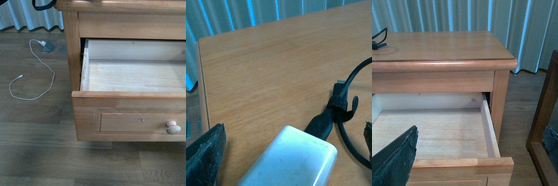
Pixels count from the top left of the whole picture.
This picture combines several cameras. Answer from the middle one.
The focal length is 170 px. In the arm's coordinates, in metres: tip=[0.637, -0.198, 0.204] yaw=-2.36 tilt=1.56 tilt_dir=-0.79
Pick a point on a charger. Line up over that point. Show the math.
Charger: pixel (289, 165)
Going straight down, the gripper lands at: (291, 139)
Gap right in the picture ≈ -0.003 m
Gap up in the picture ≈ -0.017 m
Picture right, in the arm's axes = (cos(yaw), sin(yaw)) = (cos(-2.36), sin(-2.36)) = (-0.710, -0.704)
Picture up, in the arm's axes = (-sin(yaw), cos(yaw)) = (0.704, -0.710)
Move = gap right · picture right + gap up · picture up = -0.003 · (-0.710, -0.704) + (-0.017) · (0.704, -0.710) = (-0.010, 0.014) m
New position = tip + move = (0.637, -0.198) + (-0.010, 0.014) = (0.627, -0.184) m
Length of the move = √((-0.010)² + 0.014²) = 0.017 m
Lined up to begin with (within 0.02 m)? 0.017 < 0.02, so yes
